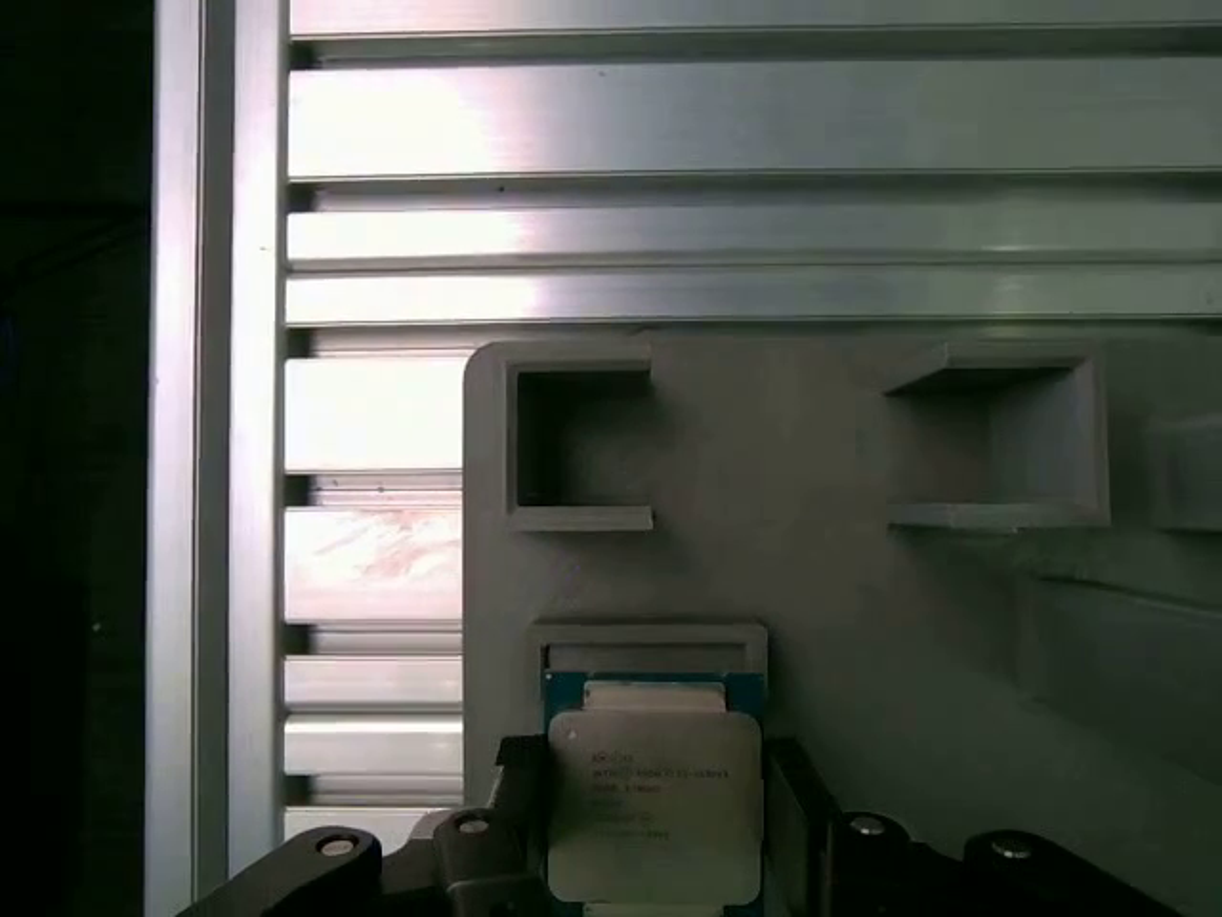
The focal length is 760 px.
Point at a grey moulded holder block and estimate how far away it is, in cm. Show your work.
Position in the image: (995, 421)
Edge pixels: (888, 438), (1105, 432)
Size in pixels = √((1105 − 888)² + (438 − 432)²) = 217 px
Actual size ≈ 5.0 cm
Distance from the camera = focal length × actual size / size in pixels = 760 × 5.0 / 217 = 17.5 cm
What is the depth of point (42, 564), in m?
1.046
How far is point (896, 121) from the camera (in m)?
0.203
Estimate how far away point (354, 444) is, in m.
0.204
